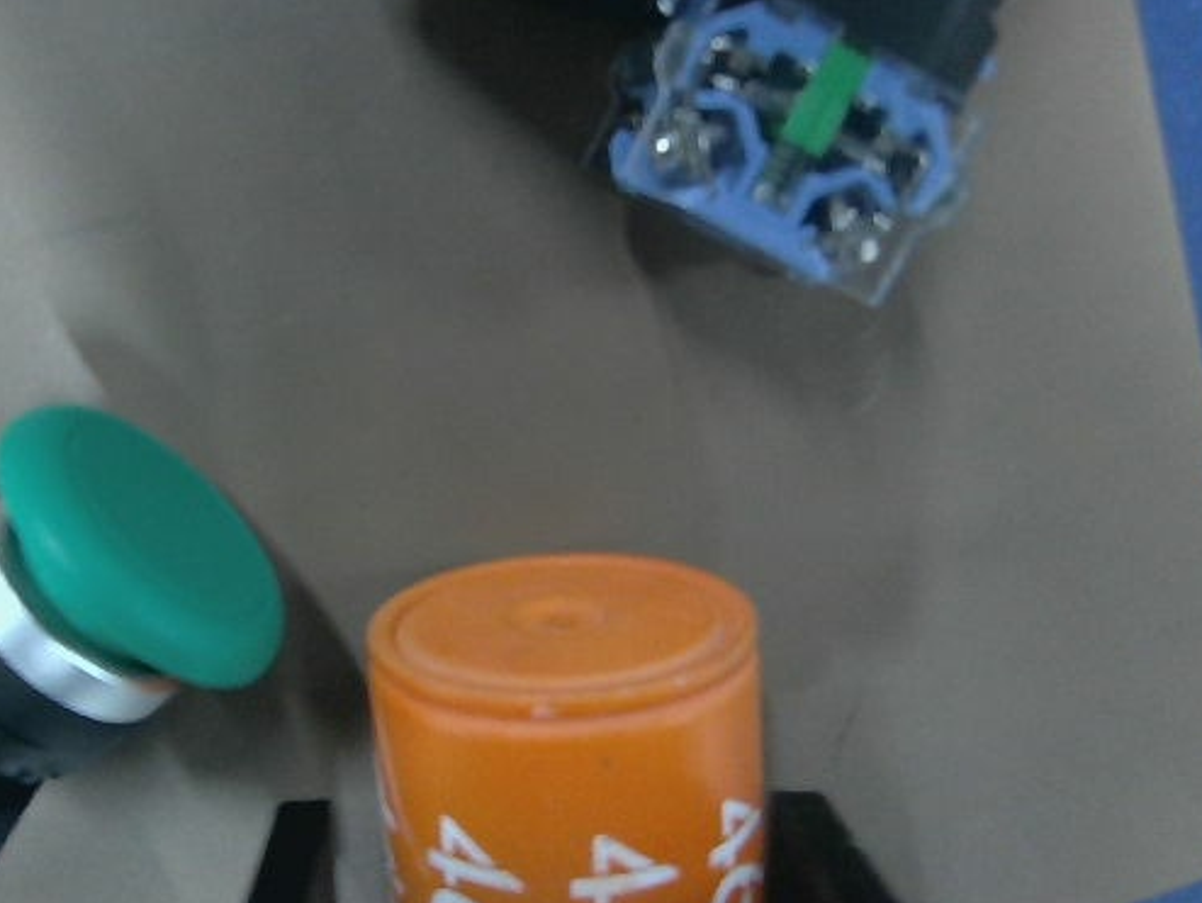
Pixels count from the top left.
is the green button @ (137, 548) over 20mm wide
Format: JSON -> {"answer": true}
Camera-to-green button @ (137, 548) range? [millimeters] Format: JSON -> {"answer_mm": 119}
